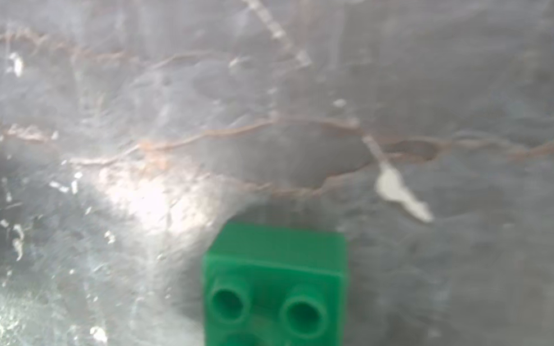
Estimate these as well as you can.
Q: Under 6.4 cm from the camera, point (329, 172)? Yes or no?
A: No.
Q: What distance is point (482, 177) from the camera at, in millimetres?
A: 89
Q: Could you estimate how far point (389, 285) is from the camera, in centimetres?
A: 9.9
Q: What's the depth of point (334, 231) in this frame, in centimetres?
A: 9.8
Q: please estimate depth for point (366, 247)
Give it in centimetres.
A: 9.8
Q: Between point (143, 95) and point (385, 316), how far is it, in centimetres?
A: 8.3
